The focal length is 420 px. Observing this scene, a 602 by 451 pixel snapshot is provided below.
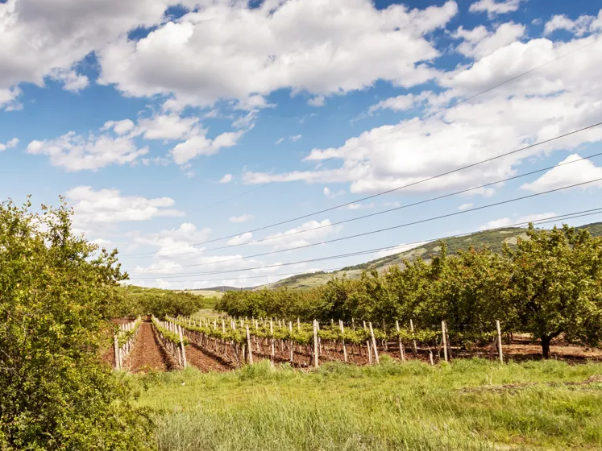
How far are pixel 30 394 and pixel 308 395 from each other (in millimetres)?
9911

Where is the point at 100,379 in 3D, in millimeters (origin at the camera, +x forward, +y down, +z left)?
(6327, 2395, 3116)

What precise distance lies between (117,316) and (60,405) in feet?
16.9

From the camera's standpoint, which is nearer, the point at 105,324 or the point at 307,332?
the point at 105,324

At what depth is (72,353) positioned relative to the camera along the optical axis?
640cm

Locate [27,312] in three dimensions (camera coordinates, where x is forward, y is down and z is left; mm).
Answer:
(6000, 1308, 4074)

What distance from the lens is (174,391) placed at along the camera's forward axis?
17548 millimetres

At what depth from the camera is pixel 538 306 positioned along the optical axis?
25.0 m

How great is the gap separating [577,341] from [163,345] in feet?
123

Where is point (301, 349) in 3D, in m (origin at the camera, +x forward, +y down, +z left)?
(35.31, 10.48, 0.02)

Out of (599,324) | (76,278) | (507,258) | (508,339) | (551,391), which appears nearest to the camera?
(76,278)

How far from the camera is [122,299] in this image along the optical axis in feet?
38.1

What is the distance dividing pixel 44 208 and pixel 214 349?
31.1 metres

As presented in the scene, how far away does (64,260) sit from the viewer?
10902 millimetres

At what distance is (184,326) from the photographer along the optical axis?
170 feet

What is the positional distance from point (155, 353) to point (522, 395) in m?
35.9

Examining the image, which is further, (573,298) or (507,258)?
(507,258)

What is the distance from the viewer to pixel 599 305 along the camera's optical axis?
912 inches

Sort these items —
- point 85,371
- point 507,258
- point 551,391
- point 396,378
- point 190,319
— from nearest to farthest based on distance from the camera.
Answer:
point 85,371 < point 551,391 < point 396,378 < point 507,258 < point 190,319

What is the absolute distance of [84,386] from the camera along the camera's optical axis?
20.0ft

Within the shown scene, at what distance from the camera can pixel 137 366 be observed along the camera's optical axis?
1294 inches

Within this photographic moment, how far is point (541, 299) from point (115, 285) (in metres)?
22.8
